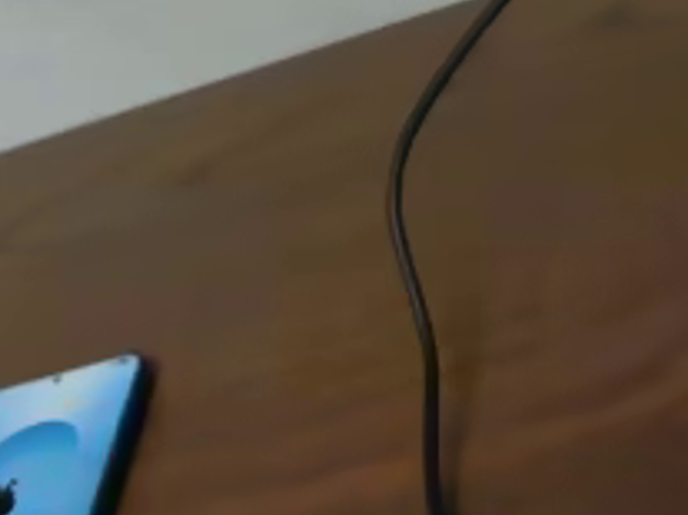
The nearer to the camera, of the point at column 536, row 21 and the point at column 490, row 300, is the point at column 490, row 300.
Of the point at column 606, row 71 and the point at column 317, row 101, the more distant from the viewpoint is the point at column 317, row 101.
Of the point at column 629, row 220 and the point at column 197, row 164, the one in front from the camera's view is the point at column 629, row 220.
The image puts the point at column 417, row 310 at a depth of 0.401m.
